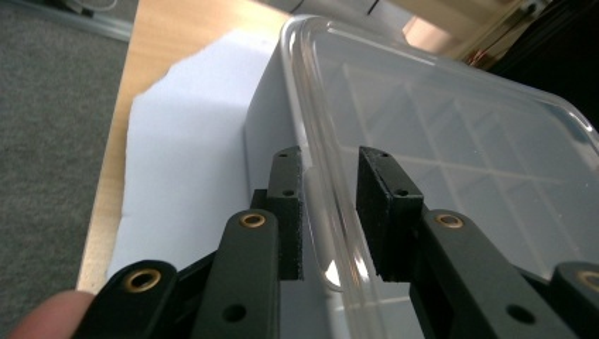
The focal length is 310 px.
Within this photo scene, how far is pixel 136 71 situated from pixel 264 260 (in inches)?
8.80

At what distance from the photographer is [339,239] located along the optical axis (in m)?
0.09

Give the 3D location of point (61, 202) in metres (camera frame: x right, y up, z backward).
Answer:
(-0.576, -0.080, -0.737)

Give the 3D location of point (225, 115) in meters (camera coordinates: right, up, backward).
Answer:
(-0.053, 0.039, -0.220)

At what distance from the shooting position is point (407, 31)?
222.5cm

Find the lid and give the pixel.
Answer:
(459, 163)

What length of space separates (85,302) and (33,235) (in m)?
0.85

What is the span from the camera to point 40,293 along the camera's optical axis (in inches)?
25.19

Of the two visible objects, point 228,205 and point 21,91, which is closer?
point 228,205

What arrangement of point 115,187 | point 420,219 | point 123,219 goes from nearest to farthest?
point 420,219 → point 123,219 → point 115,187

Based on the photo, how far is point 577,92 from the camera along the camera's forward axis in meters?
1.24

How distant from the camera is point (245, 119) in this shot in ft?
0.74

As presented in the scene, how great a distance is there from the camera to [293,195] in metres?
0.08

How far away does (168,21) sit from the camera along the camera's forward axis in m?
0.27

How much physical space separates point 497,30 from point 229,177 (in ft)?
6.34

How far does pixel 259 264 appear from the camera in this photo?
0.06 metres

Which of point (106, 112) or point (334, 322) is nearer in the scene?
point (334, 322)

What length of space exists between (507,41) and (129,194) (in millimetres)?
1960
